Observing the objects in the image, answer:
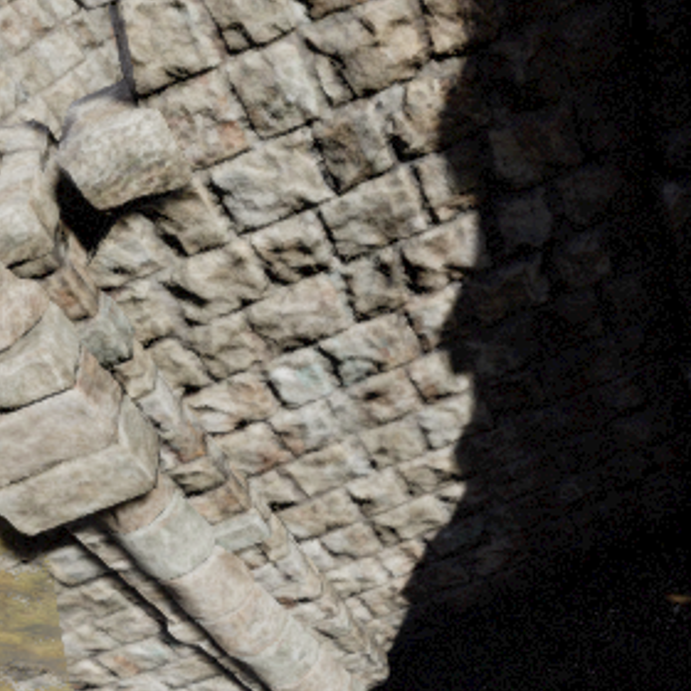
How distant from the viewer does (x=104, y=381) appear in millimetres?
5349

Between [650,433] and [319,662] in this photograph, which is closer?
[650,433]

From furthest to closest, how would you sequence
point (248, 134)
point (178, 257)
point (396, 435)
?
point (396, 435), point (178, 257), point (248, 134)

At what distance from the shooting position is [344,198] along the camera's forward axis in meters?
5.33

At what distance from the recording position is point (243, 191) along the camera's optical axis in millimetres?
5225

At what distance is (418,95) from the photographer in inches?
198

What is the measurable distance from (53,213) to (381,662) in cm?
524

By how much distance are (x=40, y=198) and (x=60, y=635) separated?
428 centimetres

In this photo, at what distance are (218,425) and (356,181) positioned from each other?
2157 mm

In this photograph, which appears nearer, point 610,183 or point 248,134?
point 248,134

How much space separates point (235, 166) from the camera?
5139 mm

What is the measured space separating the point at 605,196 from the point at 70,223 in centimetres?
355

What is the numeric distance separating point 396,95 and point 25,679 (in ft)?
21.1

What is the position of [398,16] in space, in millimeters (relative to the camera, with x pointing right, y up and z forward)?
(333, 1788, 4792)

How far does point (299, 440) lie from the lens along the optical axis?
20.9ft

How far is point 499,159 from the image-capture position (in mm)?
5298

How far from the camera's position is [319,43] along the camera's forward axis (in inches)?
190

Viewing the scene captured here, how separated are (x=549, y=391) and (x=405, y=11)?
304cm

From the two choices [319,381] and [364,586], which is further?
[364,586]

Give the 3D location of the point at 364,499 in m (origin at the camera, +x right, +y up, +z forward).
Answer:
(0.18, -1.38, 6.82)

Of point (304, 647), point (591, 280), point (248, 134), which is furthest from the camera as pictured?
point (304, 647)

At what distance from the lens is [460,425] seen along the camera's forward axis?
21.3ft

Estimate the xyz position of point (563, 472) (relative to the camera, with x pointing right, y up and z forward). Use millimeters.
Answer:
(2010, -1172, 6956)
